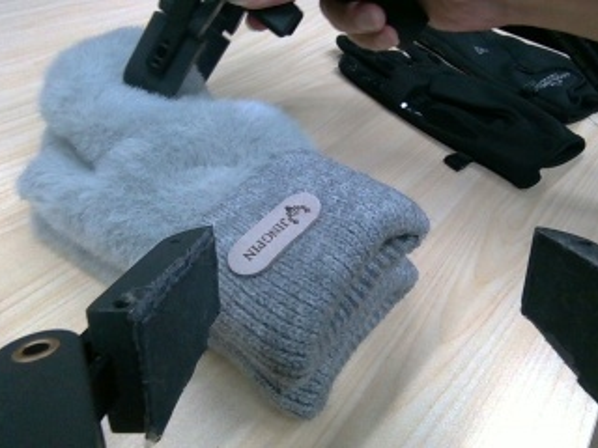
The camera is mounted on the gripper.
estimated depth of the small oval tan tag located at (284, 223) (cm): 15
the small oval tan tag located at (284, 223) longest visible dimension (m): 0.04
